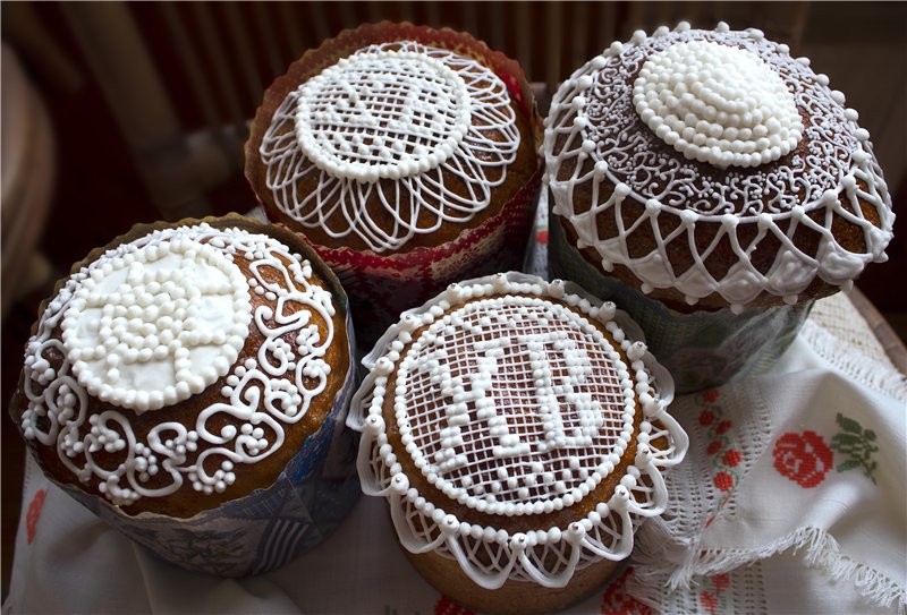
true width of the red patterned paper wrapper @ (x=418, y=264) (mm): 126
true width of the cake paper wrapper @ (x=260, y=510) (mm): 132
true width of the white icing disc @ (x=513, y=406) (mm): 90
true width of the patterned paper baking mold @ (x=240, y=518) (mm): 138
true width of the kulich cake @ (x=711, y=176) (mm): 137
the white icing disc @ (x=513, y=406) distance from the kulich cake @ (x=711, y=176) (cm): 12
